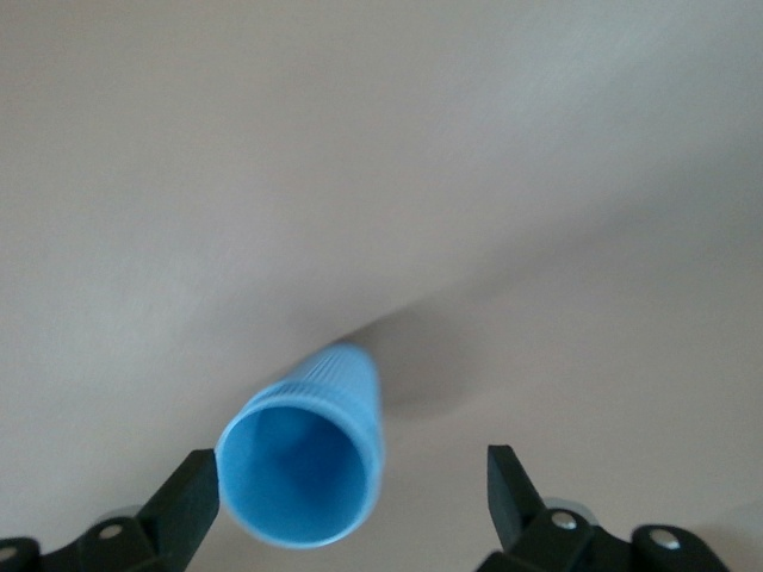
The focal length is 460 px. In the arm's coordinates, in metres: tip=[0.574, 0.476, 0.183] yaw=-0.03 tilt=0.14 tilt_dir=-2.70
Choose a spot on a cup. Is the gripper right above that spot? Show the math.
Cup: at (277, 476)
Going straight down, the gripper lands at: (397, 325)
Offset right in the picture ≈ -0.058 m
Offset up in the picture ≈ -0.060 m
Picture right, in the arm's axes = (cos(yaw), sin(yaw)) = (cos(-0.03), sin(-0.03)) = (1.000, -0.030)
Picture up, in the arm's axes = (-sin(yaw), cos(yaw)) = (0.030, 1.000)
Move = offset right × picture right + offset up × picture up = -0.058 × (1.000, -0.030) + (-0.060) × (0.030, 1.000) = (-0.060, -0.058) m
New position = tip + move = (0.574, 0.476) + (-0.060, -0.058) = (0.514, 0.418) m
Distance to move = √((-0.060)² + (-0.058)²) = 0.083 m
Lined up (within 0.02 m)? 0.083 ≥ 0.02, so no
